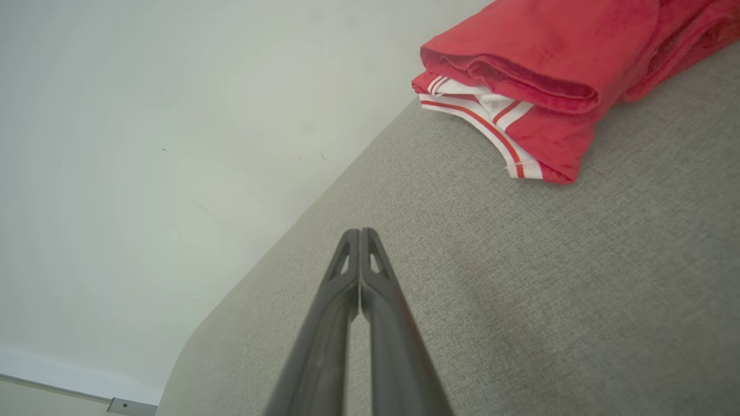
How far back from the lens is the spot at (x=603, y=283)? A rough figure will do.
Close to 14 centimeters.
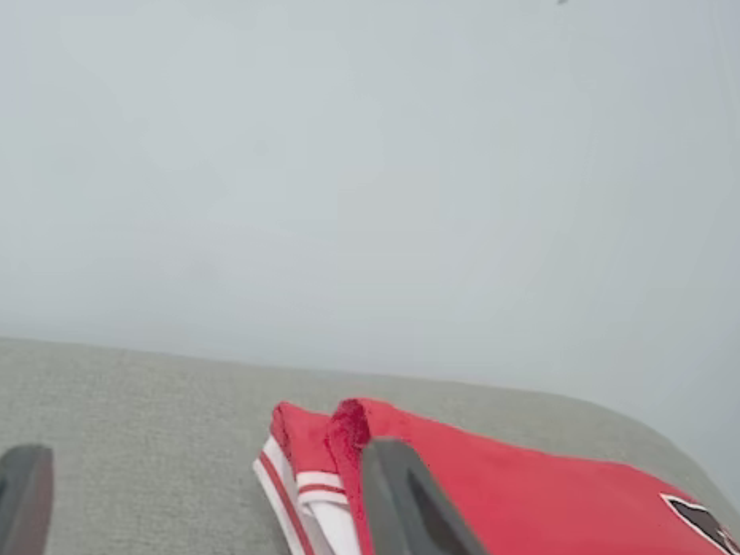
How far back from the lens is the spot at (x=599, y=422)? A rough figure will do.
Close to 50 centimeters.
